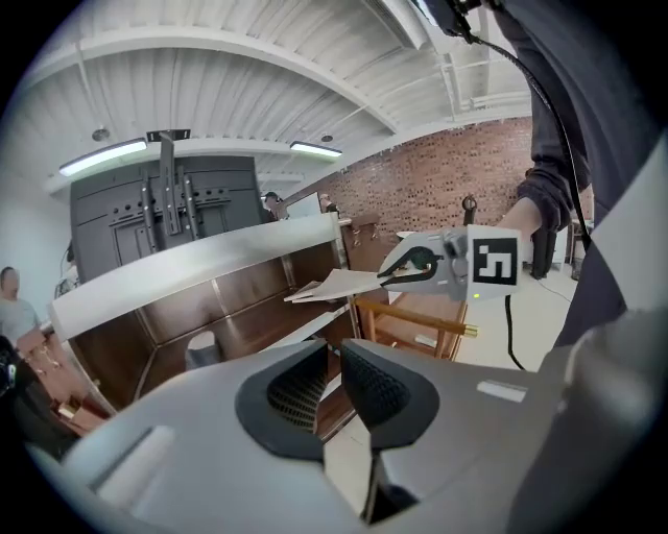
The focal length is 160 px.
Q1. What's the camera's distance to point [429, 263] in inches? Return JSON.
A1. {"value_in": 8.6}

Q2. What's the camera's distance to point [461, 195] in inches? Return JSON.
A2. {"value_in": 89.2}

Q3. What's the camera's distance to point [398, 158] in inches? Return JSON.
A3. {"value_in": 109.7}

Q4. What's the camera's distance to point [430, 284] in inches? Return JSON.
A4. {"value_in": 8.2}

Q5. What's the camera's distance to point [340, 137] in inches? Return JSON.
A5. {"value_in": 111.5}

Q6. What's the camera's distance to point [301, 225] in inches? Return JSON.
A6. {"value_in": 14.8}

Q7. Less than 47 inches from the camera: is that where point [356, 238] is? Return JSON.
A7. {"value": true}

Q8. how far away is point [340, 137] from point [430, 284]
(in inches) Return JSON.
A8. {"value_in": 150.7}

